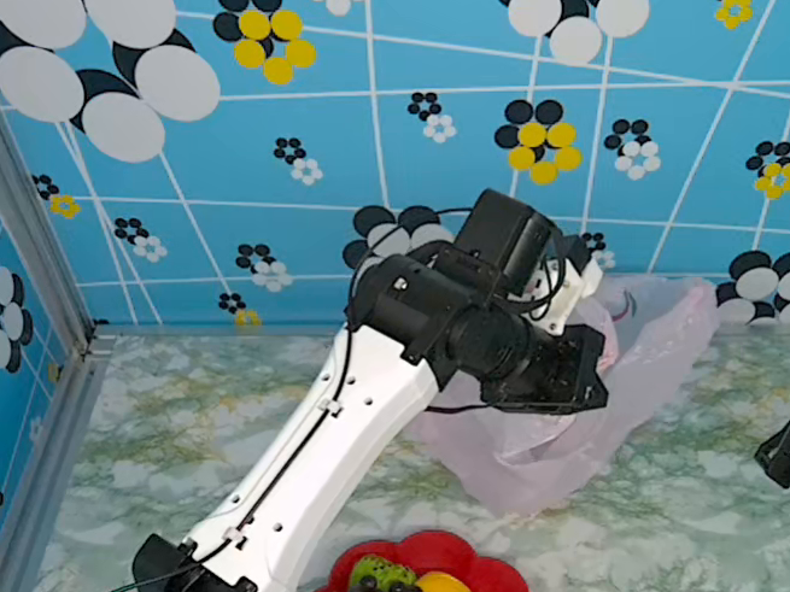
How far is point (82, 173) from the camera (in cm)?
107.7
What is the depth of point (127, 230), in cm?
114.6
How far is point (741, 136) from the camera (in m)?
1.05
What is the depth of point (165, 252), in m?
1.17
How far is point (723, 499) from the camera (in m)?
1.05
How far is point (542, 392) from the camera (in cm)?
69.9
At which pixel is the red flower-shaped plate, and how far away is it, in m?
(497, 587), 0.933 m
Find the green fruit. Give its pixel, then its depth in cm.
(386, 572), 91.5 cm
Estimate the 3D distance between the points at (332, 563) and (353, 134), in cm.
50.1
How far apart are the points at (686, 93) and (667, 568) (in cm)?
53.6
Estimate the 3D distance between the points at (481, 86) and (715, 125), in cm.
28.0
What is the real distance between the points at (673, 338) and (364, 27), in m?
0.46
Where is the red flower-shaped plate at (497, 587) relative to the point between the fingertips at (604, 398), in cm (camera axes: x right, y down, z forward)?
-8.6, 19.7, 15.3
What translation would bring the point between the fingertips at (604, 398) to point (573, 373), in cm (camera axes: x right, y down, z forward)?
-4.1, -1.8, -9.8
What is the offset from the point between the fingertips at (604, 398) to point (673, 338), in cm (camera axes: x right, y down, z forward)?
8.5, -6.1, 9.9
